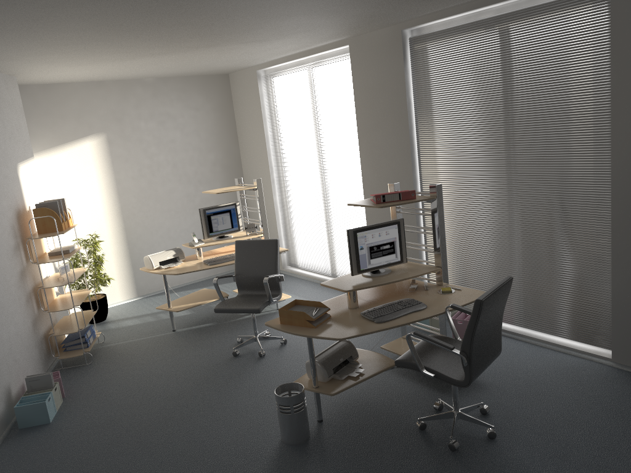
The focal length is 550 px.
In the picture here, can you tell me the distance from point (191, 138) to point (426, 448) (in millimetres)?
5794

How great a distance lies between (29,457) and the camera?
401cm

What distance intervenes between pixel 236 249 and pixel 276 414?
1.97 meters

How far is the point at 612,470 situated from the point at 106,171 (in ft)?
21.4

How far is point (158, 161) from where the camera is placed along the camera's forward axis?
7.71 metres

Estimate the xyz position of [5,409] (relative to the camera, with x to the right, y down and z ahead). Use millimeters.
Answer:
(-2545, 1421, 4492)

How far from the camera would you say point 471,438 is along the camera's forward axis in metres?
3.62

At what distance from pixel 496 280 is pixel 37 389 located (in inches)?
166

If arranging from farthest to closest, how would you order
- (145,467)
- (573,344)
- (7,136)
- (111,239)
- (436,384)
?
(111,239) > (7,136) > (573,344) > (436,384) > (145,467)

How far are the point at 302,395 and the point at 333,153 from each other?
11.9 ft

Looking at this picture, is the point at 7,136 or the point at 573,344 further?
the point at 7,136

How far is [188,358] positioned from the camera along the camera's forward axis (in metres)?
5.45

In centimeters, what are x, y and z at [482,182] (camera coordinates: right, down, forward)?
(154, -50, 506)

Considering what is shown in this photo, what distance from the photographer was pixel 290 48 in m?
6.19

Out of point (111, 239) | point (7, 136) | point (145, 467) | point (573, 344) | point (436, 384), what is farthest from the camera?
point (111, 239)

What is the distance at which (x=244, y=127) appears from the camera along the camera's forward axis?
26.8ft

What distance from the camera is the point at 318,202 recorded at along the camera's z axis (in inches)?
284

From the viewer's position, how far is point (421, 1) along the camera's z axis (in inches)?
171

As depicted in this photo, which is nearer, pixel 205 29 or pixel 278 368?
pixel 205 29

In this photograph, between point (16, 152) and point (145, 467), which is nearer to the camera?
point (145, 467)

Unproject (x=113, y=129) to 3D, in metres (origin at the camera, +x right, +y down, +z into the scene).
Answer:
(-2.70, -1.43, 7.31)

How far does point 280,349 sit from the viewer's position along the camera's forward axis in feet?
17.8

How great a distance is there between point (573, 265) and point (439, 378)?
1814 millimetres
